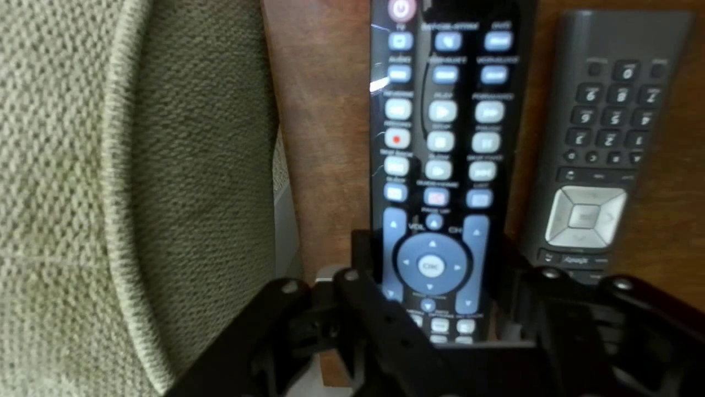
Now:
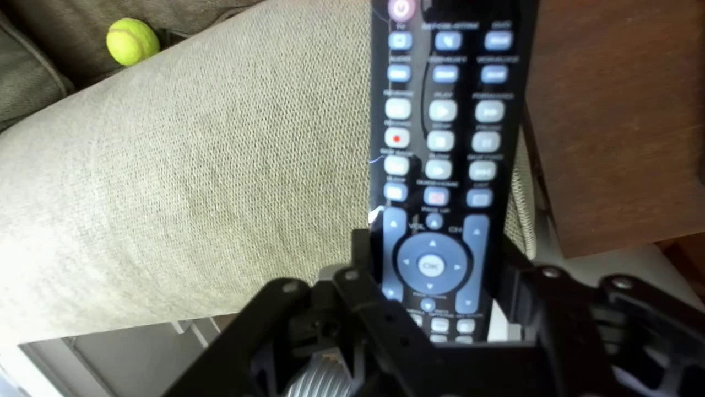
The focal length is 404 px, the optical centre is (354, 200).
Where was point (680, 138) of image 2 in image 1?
hidden
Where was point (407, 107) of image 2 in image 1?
moved
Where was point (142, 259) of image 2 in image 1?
out of view
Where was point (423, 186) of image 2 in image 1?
moved
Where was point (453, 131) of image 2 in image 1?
moved
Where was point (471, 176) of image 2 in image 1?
moved
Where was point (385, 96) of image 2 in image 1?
moved
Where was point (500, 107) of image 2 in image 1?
moved
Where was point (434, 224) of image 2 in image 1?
moved
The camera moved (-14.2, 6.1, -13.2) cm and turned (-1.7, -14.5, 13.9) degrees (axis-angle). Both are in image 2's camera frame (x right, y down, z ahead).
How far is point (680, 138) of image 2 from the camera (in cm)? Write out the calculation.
Match in image 1: hidden, so can't triangulate
Estimated depth ≈ 35.7 cm
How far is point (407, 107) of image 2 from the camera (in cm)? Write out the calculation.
Match in image 1: it moved, so can't triangulate
Estimated depth ≈ 12.9 cm
